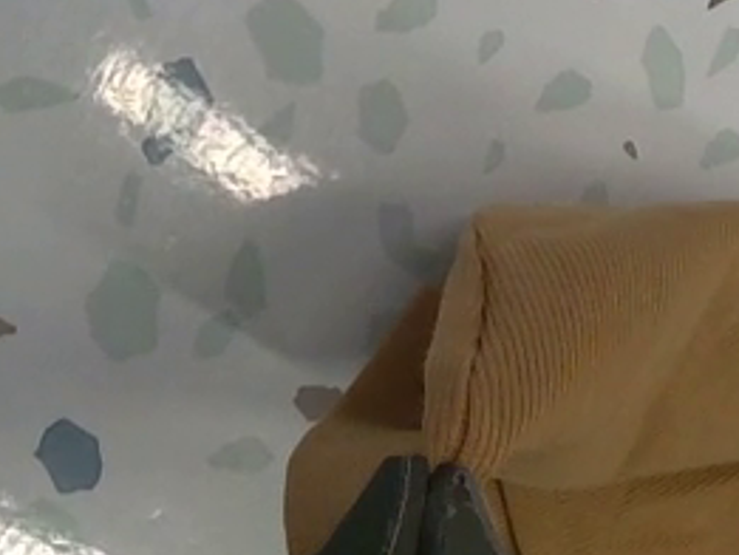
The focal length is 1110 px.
Quick check: how far is the surface at (x=290, y=94) from the surface at (x=530, y=49) (cm)?
Answer: 6 cm
What's the distance to the surface at (x=69, y=395) from the camera position (cm)?
Answer: 23 cm
Estimate the true distance between the surface at (x=344, y=205) and the surface at (x=106, y=52). (in cm)
Answer: 6 cm
Can you tell how far the surface at (x=66, y=106) is from the camera (cm)?
Answer: 22 cm
